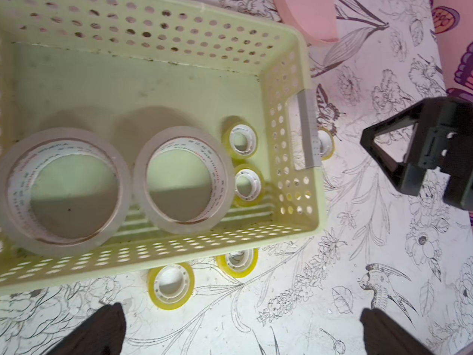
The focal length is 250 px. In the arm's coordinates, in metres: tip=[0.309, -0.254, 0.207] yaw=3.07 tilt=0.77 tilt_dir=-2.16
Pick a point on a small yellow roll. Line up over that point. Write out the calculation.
Small yellow roll: pixel (170, 279)
Where the gripper would land: (164, 260)
Offset right in the picture ≈ 0.007 m
Offset up in the picture ≈ -0.020 m
Picture right, in the arm's axes = (cos(yaw), sin(yaw)) = (cos(3.07), sin(3.07)) = (-0.997, 0.072)
Picture up, in the arm's axes = (-sin(yaw), cos(yaw)) = (-0.072, -0.997)
Move = offset right × picture right + offset up × picture up = 0.007 × (-0.997, 0.072) + (-0.020) × (-0.072, -0.997) = (-0.006, 0.020) m
Goal = tip + move = (0.309, -0.254) + (-0.006, 0.020) = (0.303, -0.234) m
Distance to move = √((-0.006)² + 0.020²) = 0.021 m
Lined up to begin with (within 0.02 m)? 0.021 ≥ 0.02, so no
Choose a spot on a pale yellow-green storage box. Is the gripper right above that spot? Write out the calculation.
Pale yellow-green storage box: pixel (76, 50)
Where the gripper would land: (164, 260)
Offset right in the picture ≈ -0.099 m
Offset up in the picture ≈ 0.199 m
Picture right, in the arm's axes = (cos(yaw), sin(yaw)) = (cos(3.07), sin(3.07)) = (-0.997, 0.072)
Picture up, in the arm's axes = (-sin(yaw), cos(yaw)) = (-0.072, -0.997)
Move = offset right × picture right + offset up × picture up = -0.099 × (-0.997, 0.072) + 0.199 × (-0.072, -0.997) = (0.084, -0.206) m
Goal = tip + move = (0.309, -0.254) + (0.084, -0.206) = (0.393, -0.460) m
Distance to move = √(0.084² + (-0.206)²) = 0.222 m
Lined up (within 0.02 m)? 0.222 ≥ 0.02, so no
